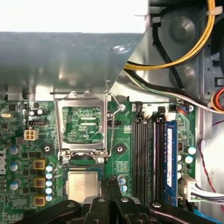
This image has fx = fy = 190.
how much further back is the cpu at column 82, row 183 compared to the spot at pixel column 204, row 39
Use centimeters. roughly 4.0 centimetres
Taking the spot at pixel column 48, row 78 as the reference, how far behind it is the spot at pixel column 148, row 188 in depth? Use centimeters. roughly 8.2 centimetres
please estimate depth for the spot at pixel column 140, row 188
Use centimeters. roughly 19.2 centimetres
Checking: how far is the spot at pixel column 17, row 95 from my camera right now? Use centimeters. roughly 19.2 centimetres
